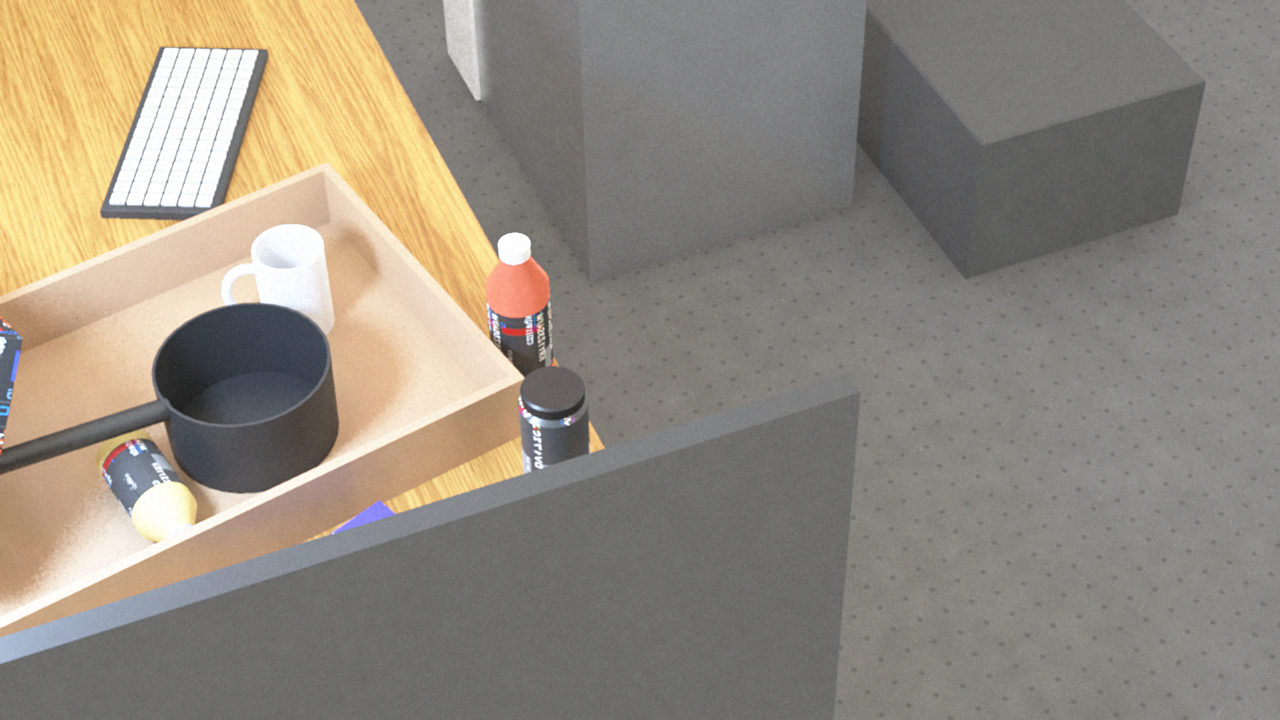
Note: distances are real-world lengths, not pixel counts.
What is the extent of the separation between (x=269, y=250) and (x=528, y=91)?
1240mm

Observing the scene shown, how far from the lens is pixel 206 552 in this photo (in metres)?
1.944

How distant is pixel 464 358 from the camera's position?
2149 millimetres

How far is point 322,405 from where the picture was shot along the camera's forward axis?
2041 mm

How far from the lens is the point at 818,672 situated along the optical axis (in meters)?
1.641

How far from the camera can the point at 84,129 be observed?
8.084 feet

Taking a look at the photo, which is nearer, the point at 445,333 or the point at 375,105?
the point at 445,333

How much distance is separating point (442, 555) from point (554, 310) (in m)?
1.938

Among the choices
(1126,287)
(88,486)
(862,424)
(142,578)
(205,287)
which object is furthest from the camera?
(1126,287)

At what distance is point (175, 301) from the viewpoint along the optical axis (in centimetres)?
224.9

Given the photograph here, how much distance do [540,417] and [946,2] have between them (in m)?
1.698

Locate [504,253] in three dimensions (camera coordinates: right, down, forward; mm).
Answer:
(-129, -102, 2049)

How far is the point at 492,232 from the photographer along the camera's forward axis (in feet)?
11.278

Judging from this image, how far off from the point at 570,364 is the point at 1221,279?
1.023 m

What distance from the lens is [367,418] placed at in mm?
2123

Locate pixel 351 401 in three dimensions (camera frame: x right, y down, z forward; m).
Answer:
(-0.288, 0.041, 2.141)

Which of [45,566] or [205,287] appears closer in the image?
[45,566]

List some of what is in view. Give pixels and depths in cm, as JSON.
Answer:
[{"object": "pot", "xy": [226, 387], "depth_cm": 215.1}, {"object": "bottle", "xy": [519, 307], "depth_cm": 207.3}]
